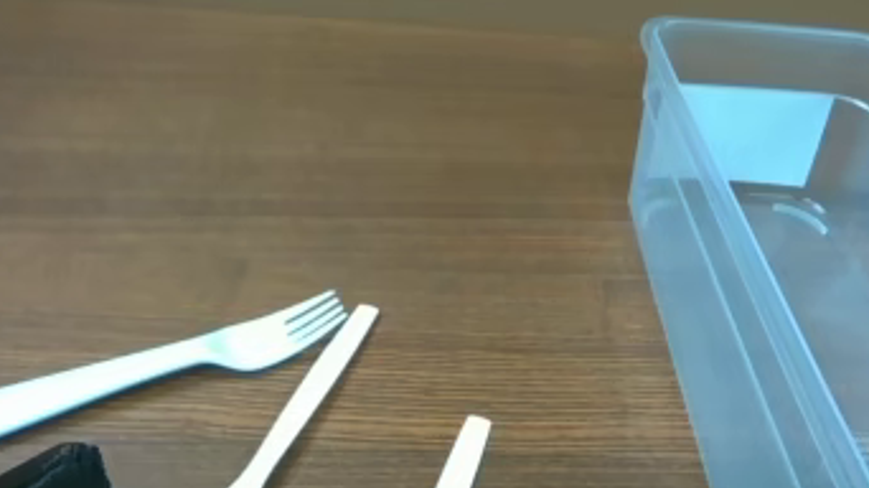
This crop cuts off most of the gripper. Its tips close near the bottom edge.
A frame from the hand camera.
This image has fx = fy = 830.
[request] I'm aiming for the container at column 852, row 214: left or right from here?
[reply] Easy: right.
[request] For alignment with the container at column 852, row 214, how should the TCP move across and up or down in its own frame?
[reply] Move the gripper 7.4 inches to the right and 5.3 inches down.
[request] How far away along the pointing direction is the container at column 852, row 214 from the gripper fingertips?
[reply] 12.8 inches from the fingertips.
